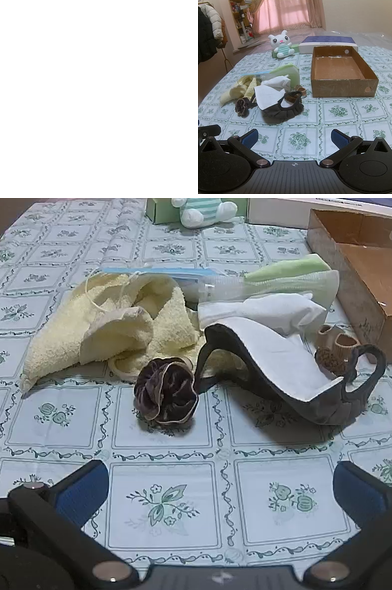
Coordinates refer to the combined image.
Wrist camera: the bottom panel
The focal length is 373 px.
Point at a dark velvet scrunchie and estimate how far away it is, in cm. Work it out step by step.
Location: (165, 391)
Edge pixels: (134, 398), (195, 386)
Size in pixels = sqrt((195 - 134)^2 + (398 - 386)^2) = 62 px
Actual size: about 5.3 cm
Distance = focal length * actual size / size in pixels = 373 * 5.3 / 62 = 31.9 cm
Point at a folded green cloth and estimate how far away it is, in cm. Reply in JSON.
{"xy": [294, 267], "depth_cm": 37.5}
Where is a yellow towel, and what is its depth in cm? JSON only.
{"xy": [112, 328], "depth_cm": 32.8}
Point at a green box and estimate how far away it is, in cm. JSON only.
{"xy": [159, 206], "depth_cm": 64.6}
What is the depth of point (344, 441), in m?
0.320
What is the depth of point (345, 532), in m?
0.258
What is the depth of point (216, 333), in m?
0.335
